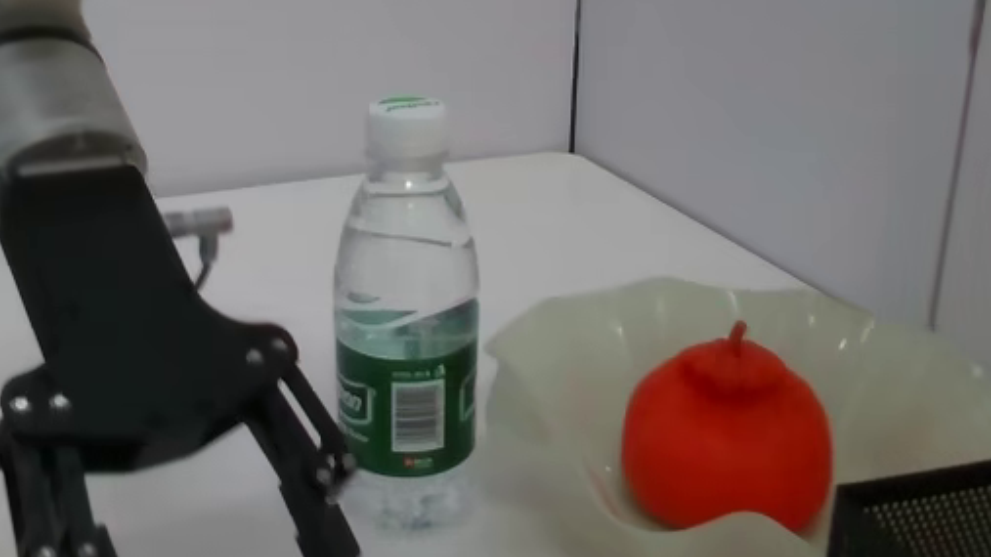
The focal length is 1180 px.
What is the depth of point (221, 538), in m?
0.49
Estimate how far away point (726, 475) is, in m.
0.47
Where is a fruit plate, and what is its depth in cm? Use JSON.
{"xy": [911, 407], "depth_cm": 51.9}
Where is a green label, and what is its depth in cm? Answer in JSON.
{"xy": [407, 411], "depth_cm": 46.7}
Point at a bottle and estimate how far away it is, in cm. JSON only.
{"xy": [407, 270], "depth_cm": 45.9}
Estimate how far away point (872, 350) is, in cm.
54.7
